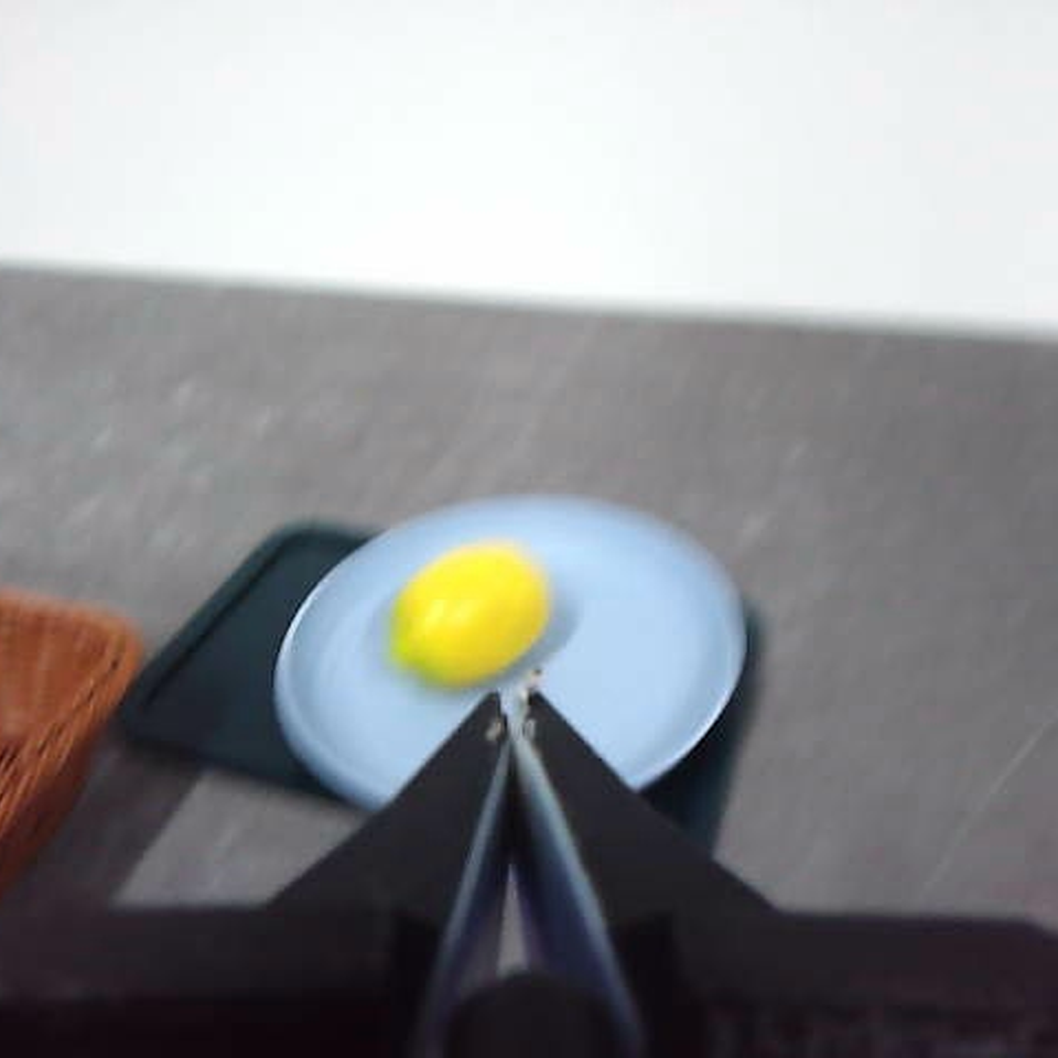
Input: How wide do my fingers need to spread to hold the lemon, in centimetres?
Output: 7.1
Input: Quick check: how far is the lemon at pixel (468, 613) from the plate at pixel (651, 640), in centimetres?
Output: 9.2
